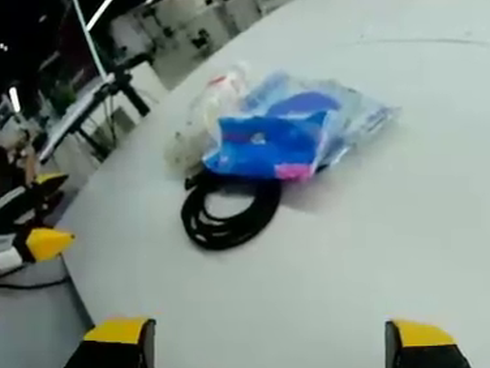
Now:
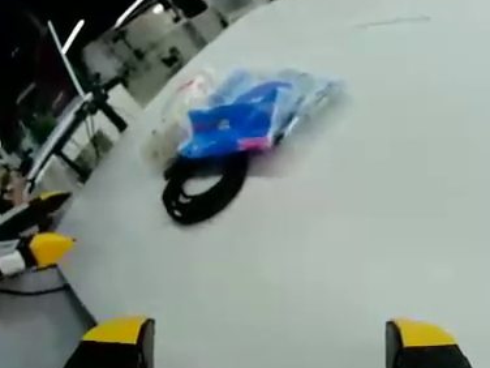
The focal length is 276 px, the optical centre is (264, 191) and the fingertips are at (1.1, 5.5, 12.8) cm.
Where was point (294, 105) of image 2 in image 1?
[341, 129]
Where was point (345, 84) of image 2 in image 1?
[401, 111]
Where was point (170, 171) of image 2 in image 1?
[192, 180]
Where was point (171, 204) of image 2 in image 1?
[190, 222]
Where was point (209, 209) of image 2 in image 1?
[234, 238]
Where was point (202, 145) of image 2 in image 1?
[232, 159]
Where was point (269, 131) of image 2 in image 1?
[312, 161]
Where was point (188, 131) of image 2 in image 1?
[216, 140]
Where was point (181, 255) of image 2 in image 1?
[196, 273]
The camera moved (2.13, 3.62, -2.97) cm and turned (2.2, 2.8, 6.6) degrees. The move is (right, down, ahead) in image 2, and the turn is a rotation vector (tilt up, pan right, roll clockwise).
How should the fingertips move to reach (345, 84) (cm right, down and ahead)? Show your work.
Match in image 1: (401, 111)
Lens distortion: too large to triangulate
Depth by eye ≈ 30.4 cm
Right of the camera ≈ 9.8 cm
Down from the camera ≈ -12.9 cm
Offset = (right, down, depth) − fingertips = (9.8, -12.9, 30.4) − (1.1, 5.5, 12.8) = (8.7, -18.4, 17.6) cm
If I closed now, would that point be between the fingertips? no
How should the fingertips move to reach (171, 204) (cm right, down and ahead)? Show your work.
Match in image 1: (190, 222)
Lens distortion: small
Without the rotation = (190, 222) rotated by (-2.2, -2.8, -6.6) degrees = (180, 243)
Parallax in y = 243 − 204 = 39 px
Pixels from centre = 243 − 191 = 52 px
Depth = (focal length × move down − pixels from centre × move ahead) / parallax = (276 × 3.62 − 52 × (-2.97)) / 39 = (999.12 − (-154.44)) / 39 = 1153.56 / 39 = 29.6 cm
Right of the camera ≈ -10.4 cm
Down from the camera ≈ 1.4 cm
Offset = (right, down, depth) − fingertips = (-10.4, 1.4, 29.6) − (1.1, 5.5, 12.8) = (-11.5, -4.1, 16.8) cm
If I closed now, would that point be between the fingertips? no
